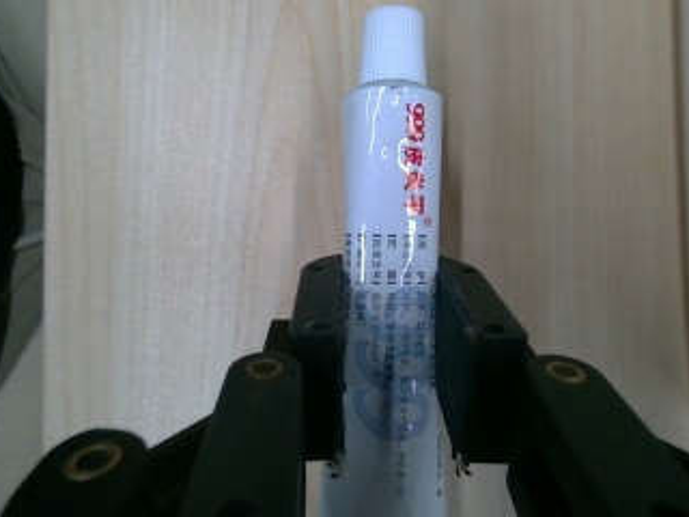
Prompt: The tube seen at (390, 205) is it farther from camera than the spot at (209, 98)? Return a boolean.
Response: false

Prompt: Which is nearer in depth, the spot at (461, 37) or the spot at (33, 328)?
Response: the spot at (461, 37)

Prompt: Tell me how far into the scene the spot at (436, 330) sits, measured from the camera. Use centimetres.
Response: 8.6 cm

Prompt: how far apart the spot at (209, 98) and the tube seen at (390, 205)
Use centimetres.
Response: 7.8 cm

